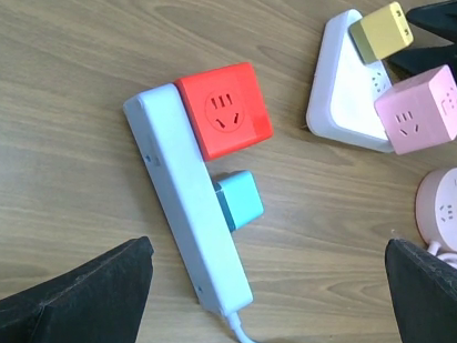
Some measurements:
Operator: If this photo is mirrored horizontally, which side of the cube at pixel <383, 32> will the red square socket adapter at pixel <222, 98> be on, left or right?
Robot: Right
Operator: If the cube at pixel <383, 32> were pushed straight away from the light blue power strip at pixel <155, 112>, which way would it move from the camera's view, right or left?
Robot: Right
